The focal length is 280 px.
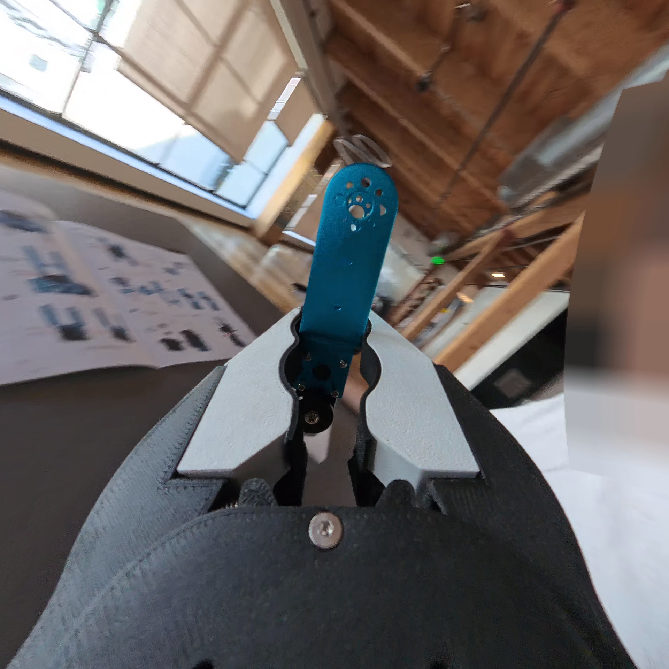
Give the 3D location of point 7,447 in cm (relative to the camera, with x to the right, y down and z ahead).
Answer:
(-21.4, 7.4, 18.3)

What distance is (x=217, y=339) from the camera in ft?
1.430

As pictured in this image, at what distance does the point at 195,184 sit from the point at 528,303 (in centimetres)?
506.5

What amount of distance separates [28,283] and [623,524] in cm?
56.0

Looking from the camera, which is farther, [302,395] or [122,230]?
[122,230]

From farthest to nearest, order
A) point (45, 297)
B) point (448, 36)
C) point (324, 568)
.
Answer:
1. point (448, 36)
2. point (45, 297)
3. point (324, 568)

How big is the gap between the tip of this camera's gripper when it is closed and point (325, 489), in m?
0.281

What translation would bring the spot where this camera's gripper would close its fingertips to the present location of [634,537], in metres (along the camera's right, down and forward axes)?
(0.233, 0.172, 0.065)

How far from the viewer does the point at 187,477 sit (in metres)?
0.063

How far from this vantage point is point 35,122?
7.993ft

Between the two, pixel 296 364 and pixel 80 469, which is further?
pixel 80 469

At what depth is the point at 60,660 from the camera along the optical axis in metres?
0.038

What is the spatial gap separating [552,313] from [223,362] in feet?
17.754

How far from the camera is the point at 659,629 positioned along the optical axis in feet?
0.626

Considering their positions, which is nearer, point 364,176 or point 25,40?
point 364,176

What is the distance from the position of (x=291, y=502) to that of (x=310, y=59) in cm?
559.2

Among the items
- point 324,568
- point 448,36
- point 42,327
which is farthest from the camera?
point 448,36

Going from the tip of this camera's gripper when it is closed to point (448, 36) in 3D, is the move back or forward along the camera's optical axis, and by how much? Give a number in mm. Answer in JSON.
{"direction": "forward", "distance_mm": 2709}

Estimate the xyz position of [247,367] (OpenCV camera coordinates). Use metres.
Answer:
(-0.029, 0.011, 0.094)

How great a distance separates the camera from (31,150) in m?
2.558

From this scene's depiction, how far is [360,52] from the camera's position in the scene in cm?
417.6

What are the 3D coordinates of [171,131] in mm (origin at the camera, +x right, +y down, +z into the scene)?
(-2158, -2690, 3726)

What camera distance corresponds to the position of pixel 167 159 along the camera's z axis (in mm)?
3980

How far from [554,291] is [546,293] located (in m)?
0.232

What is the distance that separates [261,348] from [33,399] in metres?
0.234

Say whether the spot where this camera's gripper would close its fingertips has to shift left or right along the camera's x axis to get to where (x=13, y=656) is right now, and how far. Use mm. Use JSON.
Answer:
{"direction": "left", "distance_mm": 149}

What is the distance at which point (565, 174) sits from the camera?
2.242 m
